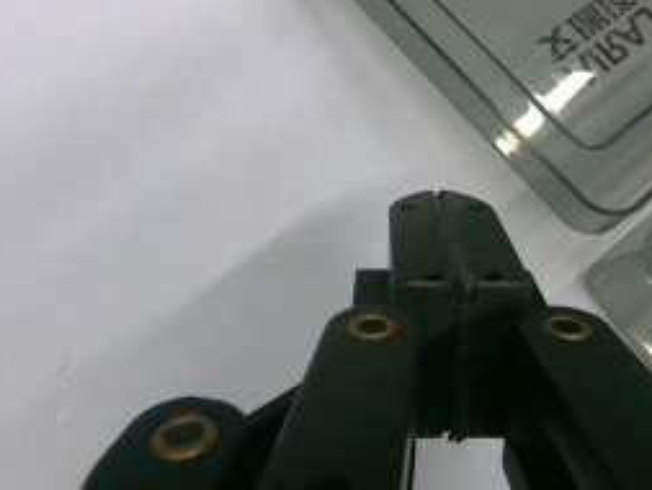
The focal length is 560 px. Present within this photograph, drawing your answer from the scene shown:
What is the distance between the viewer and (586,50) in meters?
0.114

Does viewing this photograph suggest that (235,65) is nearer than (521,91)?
No

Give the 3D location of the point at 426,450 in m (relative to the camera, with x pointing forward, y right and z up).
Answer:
(0.116, 0.022, -0.044)

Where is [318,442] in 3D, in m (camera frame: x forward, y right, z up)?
(0.057, -0.001, -0.020)

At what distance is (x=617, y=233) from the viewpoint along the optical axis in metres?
0.123

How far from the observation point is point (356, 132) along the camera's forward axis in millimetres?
129

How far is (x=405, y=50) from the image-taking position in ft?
0.408

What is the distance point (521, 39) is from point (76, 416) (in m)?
0.120

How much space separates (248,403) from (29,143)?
0.073m

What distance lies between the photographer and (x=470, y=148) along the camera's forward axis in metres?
0.129

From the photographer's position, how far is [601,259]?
0.122 metres

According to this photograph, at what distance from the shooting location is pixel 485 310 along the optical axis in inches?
3.10

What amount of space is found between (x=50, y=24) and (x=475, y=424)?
4.86 inches

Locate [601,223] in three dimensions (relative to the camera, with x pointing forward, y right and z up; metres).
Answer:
(0.096, 0.050, 0.004)

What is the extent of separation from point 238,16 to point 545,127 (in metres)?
0.074

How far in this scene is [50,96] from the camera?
13.0cm

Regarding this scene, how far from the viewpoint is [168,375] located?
118mm

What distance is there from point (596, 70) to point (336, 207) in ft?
0.205
